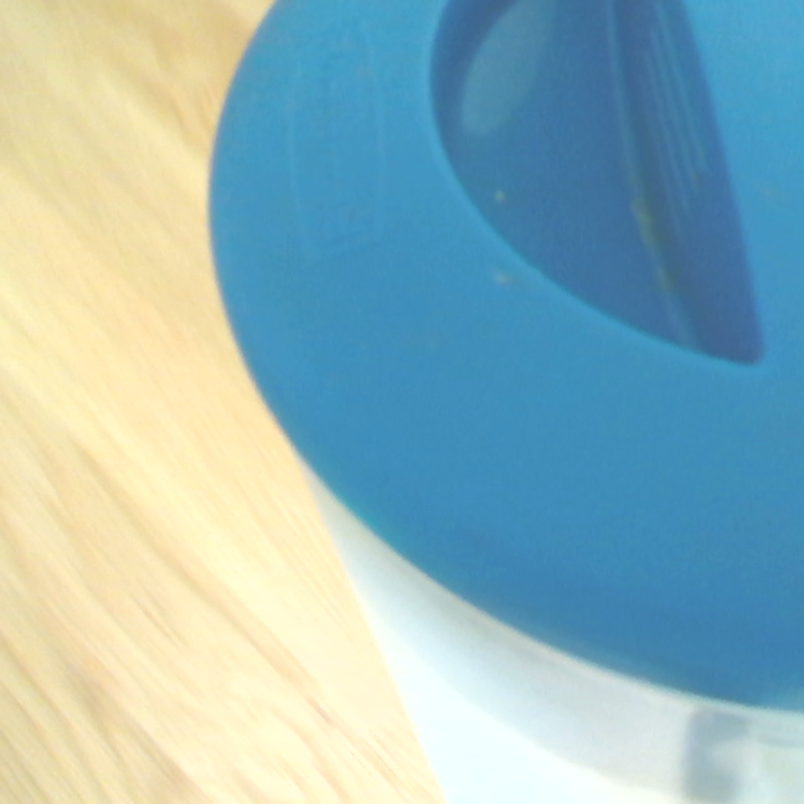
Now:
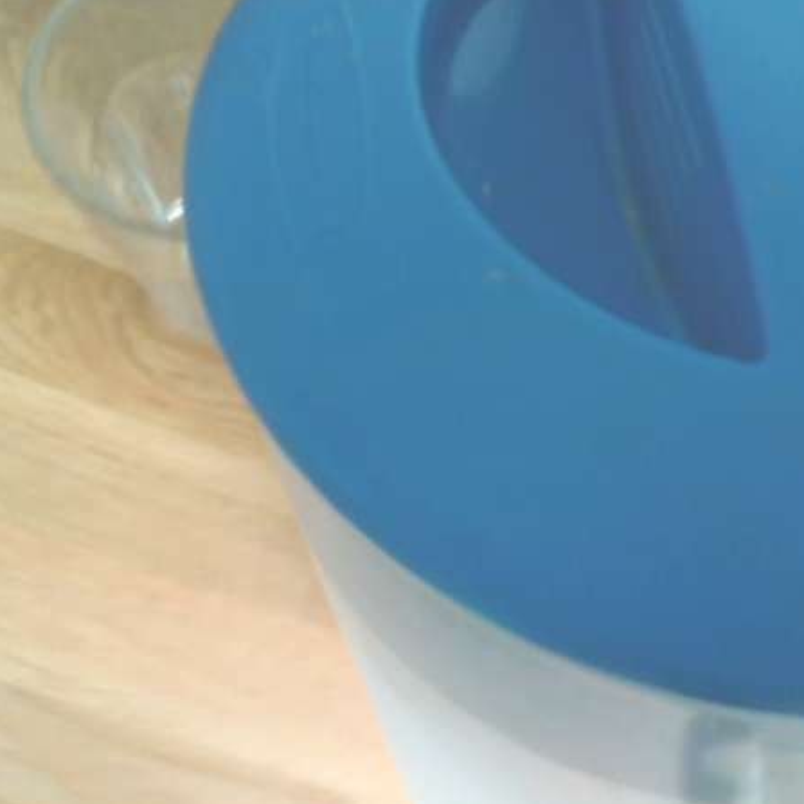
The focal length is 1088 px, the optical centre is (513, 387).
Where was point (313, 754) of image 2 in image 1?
[340, 633]
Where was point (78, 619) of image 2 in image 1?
[179, 414]
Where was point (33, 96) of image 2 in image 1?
out of view
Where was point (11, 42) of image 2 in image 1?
out of view
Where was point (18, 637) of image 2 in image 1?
[121, 409]
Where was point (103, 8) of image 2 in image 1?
out of view
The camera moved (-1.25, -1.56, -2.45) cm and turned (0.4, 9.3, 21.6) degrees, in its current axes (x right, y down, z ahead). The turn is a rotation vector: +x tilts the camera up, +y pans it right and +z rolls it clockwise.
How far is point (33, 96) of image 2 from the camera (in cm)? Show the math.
In image 1: out of view, so can't triangulate
Depth ≈ 42.4 cm
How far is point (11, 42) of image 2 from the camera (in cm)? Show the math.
In image 1: out of view, so can't triangulate
Depth ≈ 43.2 cm
